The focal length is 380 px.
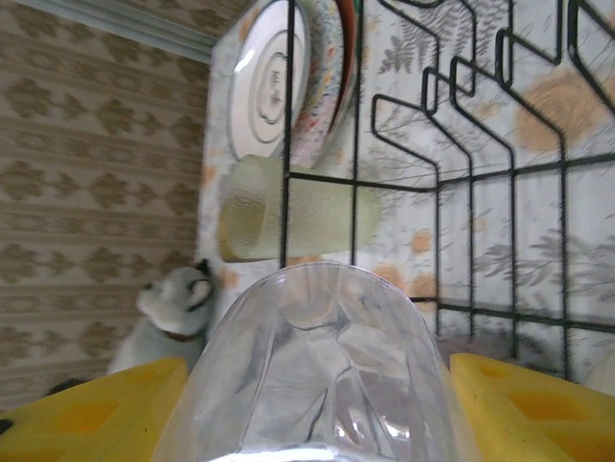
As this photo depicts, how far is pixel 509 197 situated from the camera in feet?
0.763

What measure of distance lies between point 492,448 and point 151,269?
776 mm

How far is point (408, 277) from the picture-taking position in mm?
295

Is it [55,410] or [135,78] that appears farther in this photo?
[135,78]

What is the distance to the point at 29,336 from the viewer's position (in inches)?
25.55

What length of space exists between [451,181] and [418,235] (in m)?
0.048

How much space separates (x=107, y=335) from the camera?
0.717m

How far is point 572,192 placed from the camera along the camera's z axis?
8.03 inches

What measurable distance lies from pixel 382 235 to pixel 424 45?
0.156 meters

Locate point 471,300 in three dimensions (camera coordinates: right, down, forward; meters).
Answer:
(0.107, 0.047, 0.249)

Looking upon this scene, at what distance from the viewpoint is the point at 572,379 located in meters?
0.198

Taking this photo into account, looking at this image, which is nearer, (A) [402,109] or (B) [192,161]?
(A) [402,109]

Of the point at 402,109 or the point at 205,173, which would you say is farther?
the point at 205,173

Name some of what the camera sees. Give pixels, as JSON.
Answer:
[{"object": "glass", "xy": [318, 375]}]

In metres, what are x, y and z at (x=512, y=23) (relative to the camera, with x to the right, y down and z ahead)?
(0.130, -0.133, 0.238)

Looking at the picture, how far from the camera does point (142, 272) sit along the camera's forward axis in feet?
2.458

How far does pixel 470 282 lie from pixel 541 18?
16.8 centimetres

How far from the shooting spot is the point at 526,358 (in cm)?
21.8
